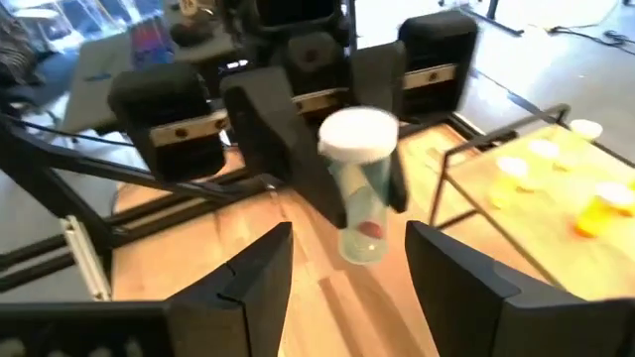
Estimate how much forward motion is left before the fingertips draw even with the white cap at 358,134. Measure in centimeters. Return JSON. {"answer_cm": 1.0}
